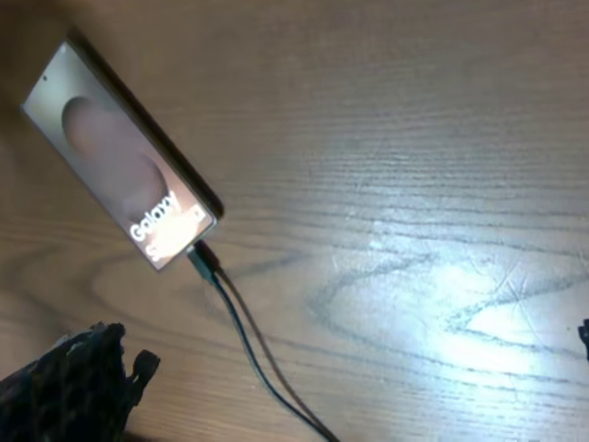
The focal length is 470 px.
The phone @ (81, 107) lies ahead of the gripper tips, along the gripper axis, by 0.244 m.
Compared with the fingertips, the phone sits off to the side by 0.182 m left.
